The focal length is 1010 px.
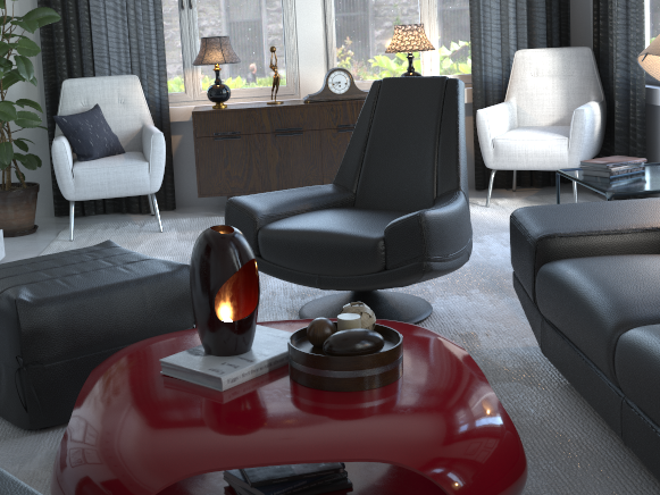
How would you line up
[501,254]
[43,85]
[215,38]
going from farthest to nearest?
[43,85], [215,38], [501,254]

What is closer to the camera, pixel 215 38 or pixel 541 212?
pixel 541 212

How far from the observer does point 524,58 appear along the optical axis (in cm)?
577

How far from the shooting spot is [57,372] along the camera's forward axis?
270cm

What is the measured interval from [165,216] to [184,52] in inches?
38.4

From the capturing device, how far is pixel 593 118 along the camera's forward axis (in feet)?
17.4

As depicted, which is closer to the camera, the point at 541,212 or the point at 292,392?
the point at 292,392

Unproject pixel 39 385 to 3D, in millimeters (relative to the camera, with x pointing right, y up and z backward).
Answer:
(-777, -369, -2674)

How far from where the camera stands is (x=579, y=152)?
17.2 ft

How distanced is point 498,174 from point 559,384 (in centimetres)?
326

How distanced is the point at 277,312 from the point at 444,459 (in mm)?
1881

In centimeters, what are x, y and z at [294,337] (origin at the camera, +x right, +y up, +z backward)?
(-8, -20, -221)

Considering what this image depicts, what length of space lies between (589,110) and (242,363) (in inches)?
140

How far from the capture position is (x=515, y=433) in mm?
2035

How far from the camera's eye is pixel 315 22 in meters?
5.87

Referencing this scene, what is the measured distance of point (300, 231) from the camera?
339 centimetres

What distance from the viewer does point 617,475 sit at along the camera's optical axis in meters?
2.31

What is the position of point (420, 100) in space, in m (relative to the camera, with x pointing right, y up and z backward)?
(0.34, 0.55, -3.77)

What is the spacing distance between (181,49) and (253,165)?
0.92 metres

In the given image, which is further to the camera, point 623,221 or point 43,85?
point 43,85

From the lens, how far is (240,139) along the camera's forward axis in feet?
18.0

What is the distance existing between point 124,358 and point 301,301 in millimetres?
1517

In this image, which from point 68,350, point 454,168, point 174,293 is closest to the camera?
point 68,350
